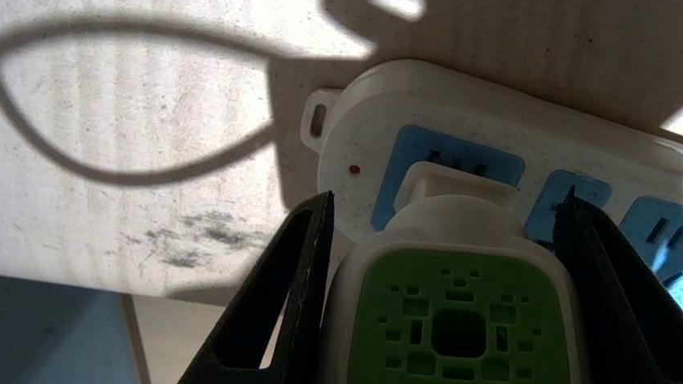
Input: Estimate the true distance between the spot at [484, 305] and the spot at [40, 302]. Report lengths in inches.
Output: 47.9 inches
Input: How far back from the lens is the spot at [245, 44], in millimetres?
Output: 169 millimetres
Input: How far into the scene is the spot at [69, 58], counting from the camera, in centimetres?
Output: 18.1 centimetres
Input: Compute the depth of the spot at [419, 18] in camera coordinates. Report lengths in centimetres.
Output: 15.6 centimetres
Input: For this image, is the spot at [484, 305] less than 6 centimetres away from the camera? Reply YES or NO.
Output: NO
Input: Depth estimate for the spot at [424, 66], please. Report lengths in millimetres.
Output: 158 millimetres
